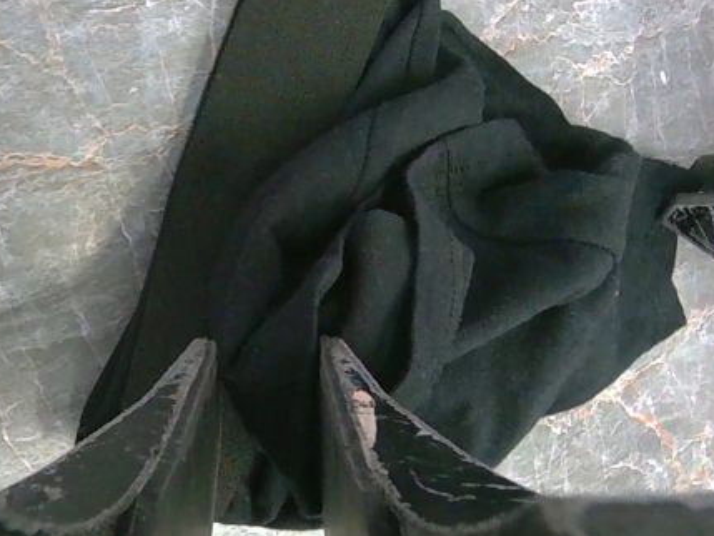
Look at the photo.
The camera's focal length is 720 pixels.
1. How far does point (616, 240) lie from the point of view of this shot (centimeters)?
21.3 cm
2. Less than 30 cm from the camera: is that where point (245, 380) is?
Yes
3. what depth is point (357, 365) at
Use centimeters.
12.7 cm
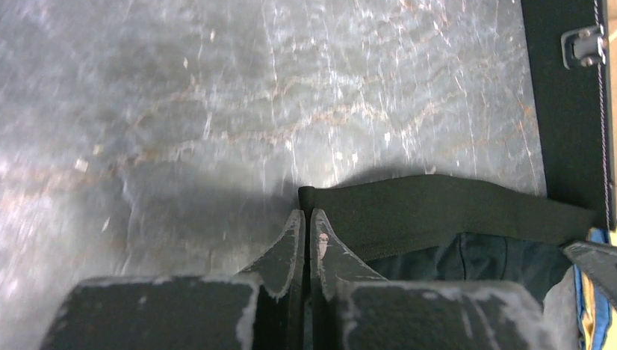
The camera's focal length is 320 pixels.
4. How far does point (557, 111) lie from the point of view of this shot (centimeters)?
26.5 cm
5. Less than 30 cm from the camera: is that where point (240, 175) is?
Yes
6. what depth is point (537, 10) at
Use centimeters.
23.7 cm
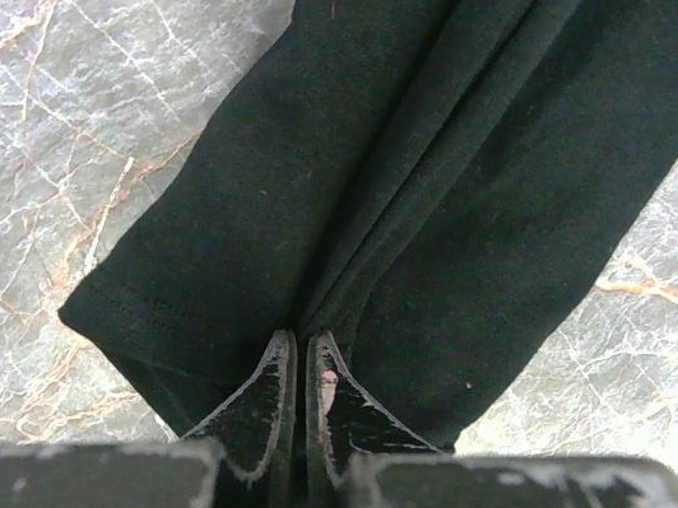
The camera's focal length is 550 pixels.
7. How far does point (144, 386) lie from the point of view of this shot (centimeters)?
14.6 cm
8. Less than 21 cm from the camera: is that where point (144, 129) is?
Yes
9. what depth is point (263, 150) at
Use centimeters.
14.8 cm
